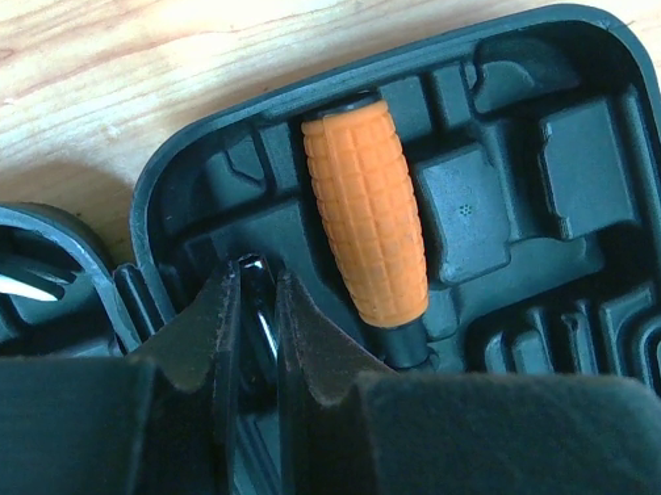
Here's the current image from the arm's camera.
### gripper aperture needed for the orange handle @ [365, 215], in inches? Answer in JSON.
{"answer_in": 1}

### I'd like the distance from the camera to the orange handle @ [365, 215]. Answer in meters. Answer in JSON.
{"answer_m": 0.13}

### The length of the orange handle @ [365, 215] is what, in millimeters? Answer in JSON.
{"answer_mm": 58}

